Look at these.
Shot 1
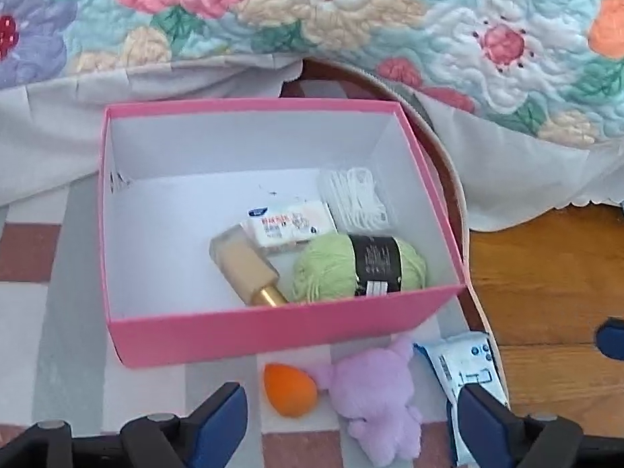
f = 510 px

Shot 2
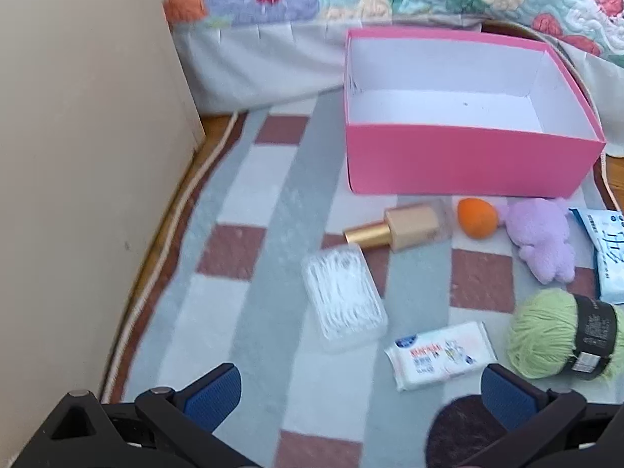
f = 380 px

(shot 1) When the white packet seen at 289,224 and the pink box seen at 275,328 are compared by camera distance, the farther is the white packet.
